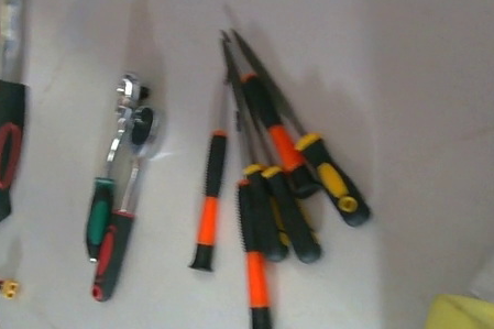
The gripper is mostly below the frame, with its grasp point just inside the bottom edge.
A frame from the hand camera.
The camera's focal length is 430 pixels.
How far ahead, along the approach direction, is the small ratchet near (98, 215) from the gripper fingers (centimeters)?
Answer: 20.5 cm more.
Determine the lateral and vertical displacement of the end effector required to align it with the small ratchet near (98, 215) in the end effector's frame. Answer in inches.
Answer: Shift 3.3 in to the left and 4.4 in down.
